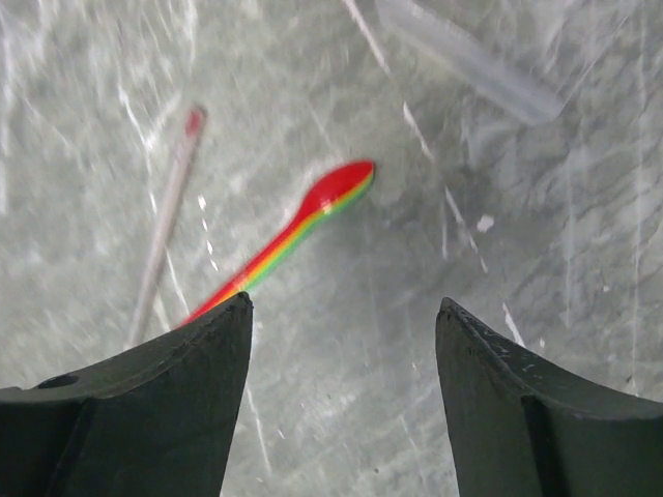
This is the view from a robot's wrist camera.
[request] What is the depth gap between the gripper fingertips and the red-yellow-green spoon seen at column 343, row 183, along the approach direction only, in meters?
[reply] Around 0.063 m.
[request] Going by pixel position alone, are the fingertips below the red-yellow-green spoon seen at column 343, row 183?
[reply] Yes.
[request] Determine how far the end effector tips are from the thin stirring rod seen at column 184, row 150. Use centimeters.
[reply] Around 11.0 cm.
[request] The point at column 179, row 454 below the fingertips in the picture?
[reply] Yes.
